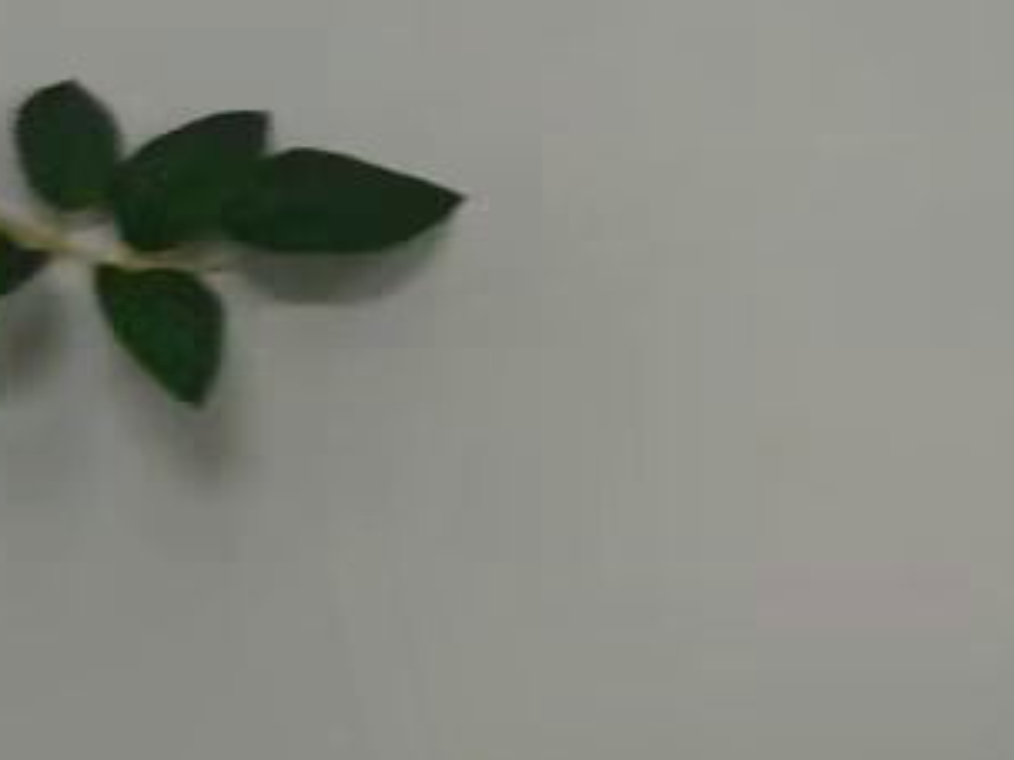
Taking its longest dimension, the dark leaf at pixel (302,195) measures about 70 mm.
The dark leaf at pixel (302,195) lies at roughly 383 mm from the camera.
